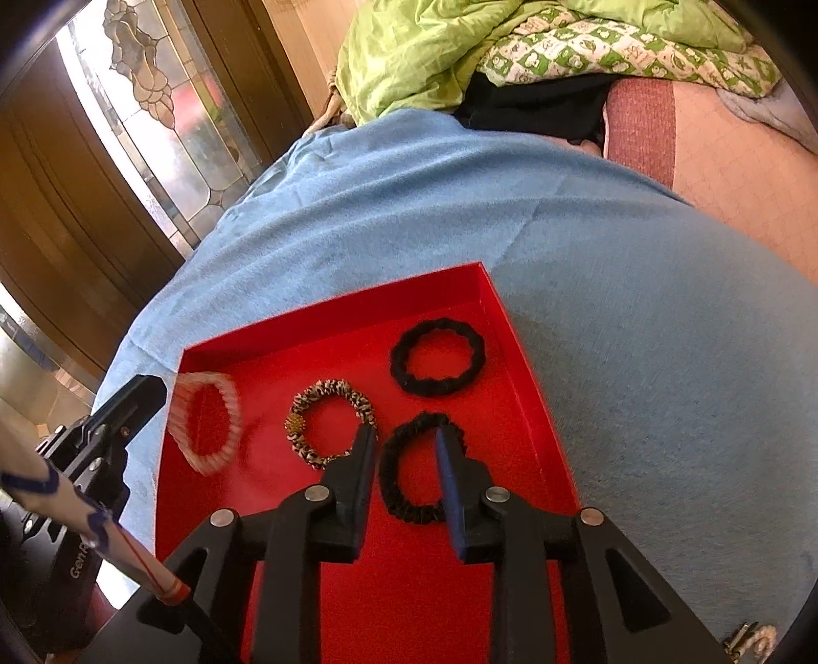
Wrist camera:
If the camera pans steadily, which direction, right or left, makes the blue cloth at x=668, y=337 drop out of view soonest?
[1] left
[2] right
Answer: [1]
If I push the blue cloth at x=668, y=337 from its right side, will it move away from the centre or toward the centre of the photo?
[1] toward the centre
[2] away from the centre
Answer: [1]
